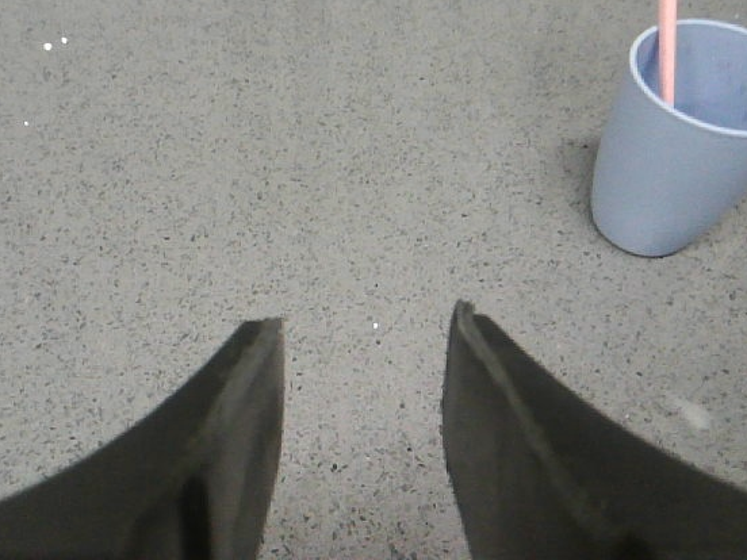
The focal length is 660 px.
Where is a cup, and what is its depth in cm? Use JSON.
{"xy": [674, 167], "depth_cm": 29.0}
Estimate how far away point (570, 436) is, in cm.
7.7
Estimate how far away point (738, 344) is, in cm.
32.5
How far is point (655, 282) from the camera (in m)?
0.346
